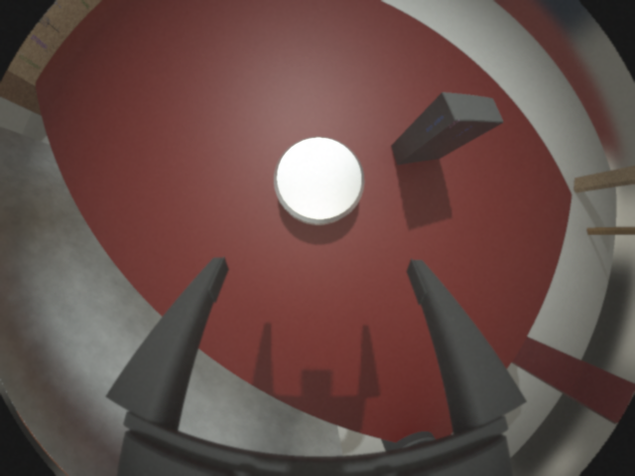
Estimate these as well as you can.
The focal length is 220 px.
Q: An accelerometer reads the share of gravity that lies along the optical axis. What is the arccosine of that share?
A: About 3 deg
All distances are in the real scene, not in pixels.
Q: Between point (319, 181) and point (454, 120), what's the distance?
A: About 12.5 cm
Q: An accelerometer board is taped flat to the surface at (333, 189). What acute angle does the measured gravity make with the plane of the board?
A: About 90 deg
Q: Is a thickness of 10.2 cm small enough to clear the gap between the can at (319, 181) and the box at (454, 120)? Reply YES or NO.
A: NO
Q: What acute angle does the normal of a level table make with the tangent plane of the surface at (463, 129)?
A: About 0 deg
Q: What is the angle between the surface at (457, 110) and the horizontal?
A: About 1 deg
